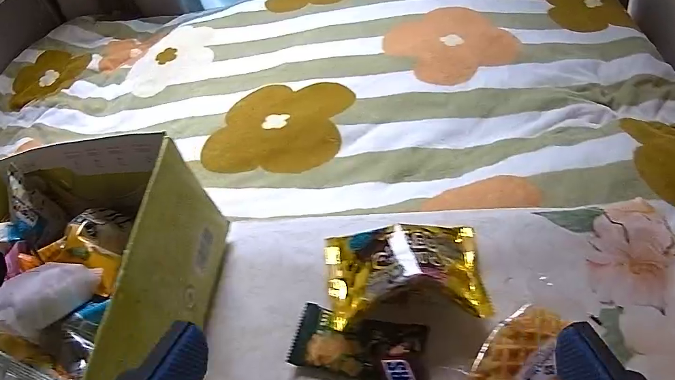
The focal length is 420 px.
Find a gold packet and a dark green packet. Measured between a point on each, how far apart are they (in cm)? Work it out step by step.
Gold packet: pixel (379, 264), depth ≈ 29.6 cm
Dark green packet: pixel (344, 353), depth ≈ 29.3 cm
Difference across the image ≈ 7.1 cm
Depth difference = 29.6 − 29.3 = 0.3 cm
Distance = √(difference across the image² + depth difference²) = √(7.1² + 0.3²) = 7.1 cm
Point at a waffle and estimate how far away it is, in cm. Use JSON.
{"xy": [530, 328], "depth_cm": 27.0}
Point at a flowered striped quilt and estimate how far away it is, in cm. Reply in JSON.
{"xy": [443, 88], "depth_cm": 75.9}
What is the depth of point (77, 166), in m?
0.336
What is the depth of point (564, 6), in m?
0.875
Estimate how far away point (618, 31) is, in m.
0.775
